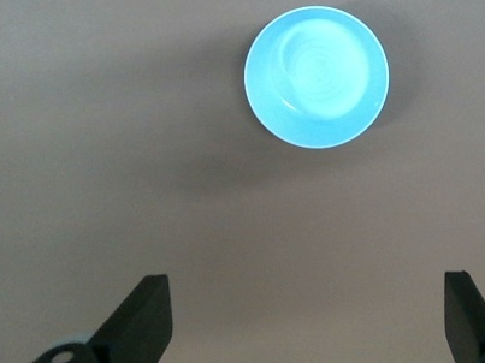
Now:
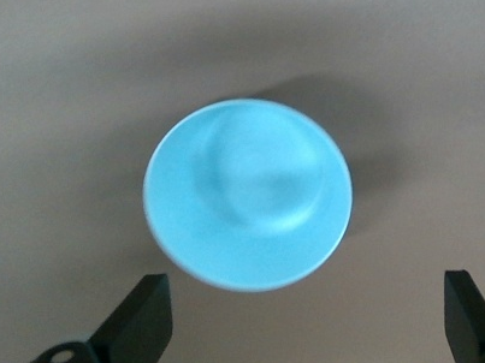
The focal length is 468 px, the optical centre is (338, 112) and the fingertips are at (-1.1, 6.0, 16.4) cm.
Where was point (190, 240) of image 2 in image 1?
[268, 112]
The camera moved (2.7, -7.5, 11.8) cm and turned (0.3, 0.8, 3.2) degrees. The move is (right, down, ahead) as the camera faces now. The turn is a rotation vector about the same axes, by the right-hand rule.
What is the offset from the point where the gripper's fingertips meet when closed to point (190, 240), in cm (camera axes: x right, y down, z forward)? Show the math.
Same point in image 1: (268, 112)
Lens distortion: small
Without the rotation = (268, 112) rotated by (-0.3, -0.8, -3.2) degrees = (261, 119)
Shift in y = 119 - 240 = -121 px
Pixels from centre = 119 - 112 = 7 px
Depth = (focal length · move down - pixels from centre · move ahead) / shift = (468 · (-7.5) - 7 · 11.8) / (-121) = (-3510 - 82.6) / (-121) = -3592.6 / (-121) = 29.7 cm
Right of the camera = (x - centre x) · depth / focal length = (190 - 338) · 29.7 / 468 = -9.4 cm
Down from the camera = (y - centre y) · depth / focal length = (240 - 112) · 29.7 / 468 = 8.1 cm
From the fingertips = (right, down, depth) - fingertips = (-9.4, 8.1, 29.7) - (-1.1, 6.0, 16.4) = (-8.3, 2.1, 13.3) cm
Between the fingers? no
